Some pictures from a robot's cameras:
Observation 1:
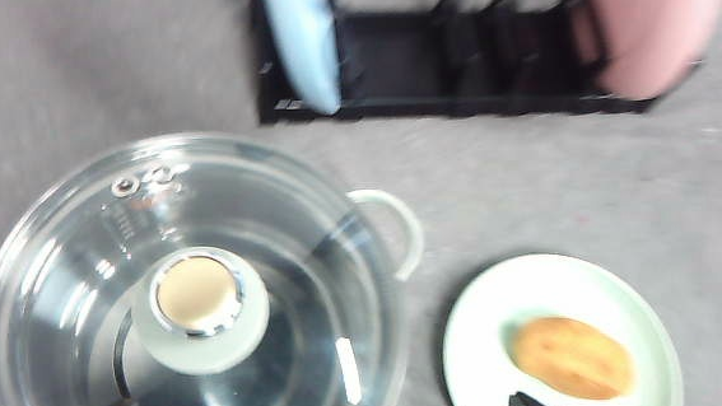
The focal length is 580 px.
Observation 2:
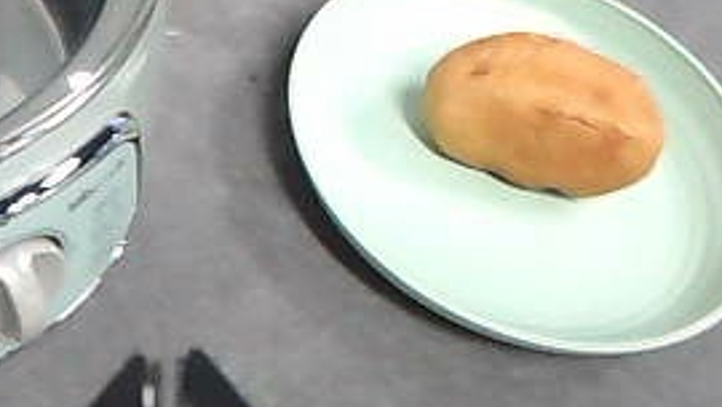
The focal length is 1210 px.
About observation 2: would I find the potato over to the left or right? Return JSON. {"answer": "right"}
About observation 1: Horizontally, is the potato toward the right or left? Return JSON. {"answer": "right"}
